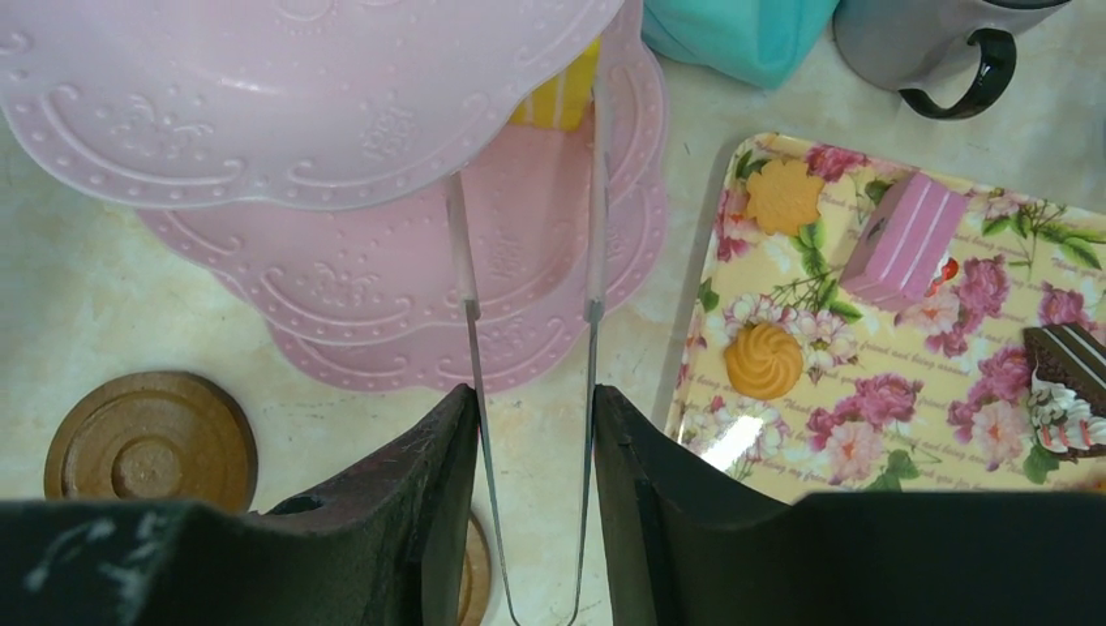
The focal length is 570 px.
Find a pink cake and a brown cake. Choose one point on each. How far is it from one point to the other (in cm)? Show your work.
Pink cake: at (892, 268), depth ≈ 28.8 cm
Brown cake: at (1066, 352), depth ≈ 29.4 cm
Gap across the image ≈ 10.6 cm
Depth gap = 29.4 − 28.8 = 0.6 cm
Distance = √(gap across the image² + depth gap²) = √(10.6² + 0.6²) = 10.6 cm
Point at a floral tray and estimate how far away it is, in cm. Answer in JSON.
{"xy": [900, 416], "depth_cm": 30.7}
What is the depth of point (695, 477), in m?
0.085
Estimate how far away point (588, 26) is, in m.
0.109
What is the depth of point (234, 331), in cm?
31.8
